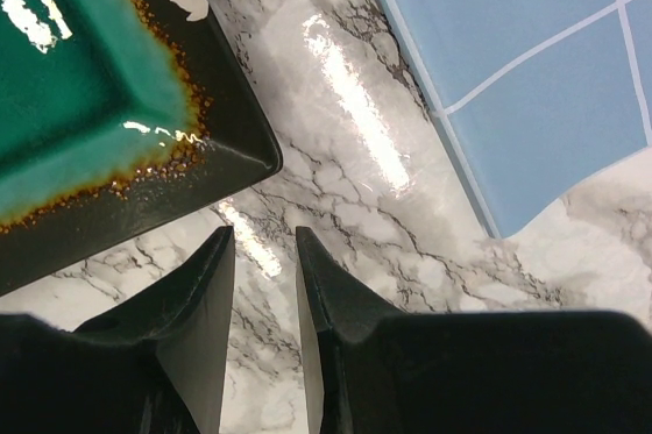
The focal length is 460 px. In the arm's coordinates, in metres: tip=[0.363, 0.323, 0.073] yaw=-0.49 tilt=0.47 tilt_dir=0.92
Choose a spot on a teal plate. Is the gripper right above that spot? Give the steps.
Teal plate: pixel (84, 111)
Spot straight below the gripper: (259, 190)
Gap right in the image ≈ -0.065 m
Gap up in the image ≈ 0.032 m
Image right, in the arm's axes = (cos(yaw), sin(yaw)) = (cos(-0.49), sin(-0.49)) = (0.882, -0.471)
Image up, in the arm's axes = (-sin(yaw), cos(yaw)) = (0.471, 0.882)
Move = gap right · image right + gap up · image up = -0.065 · (0.882, -0.471) + 0.032 · (0.471, 0.882) = (-0.042, 0.059) m
Target = tip + move = (0.363, 0.323) + (-0.042, 0.059) = (0.321, 0.382) m
Length of the move = √((-0.042)² + 0.059²) = 0.072 m
Lined up (within 0.02 m)? 0.072 ≥ 0.02, so no
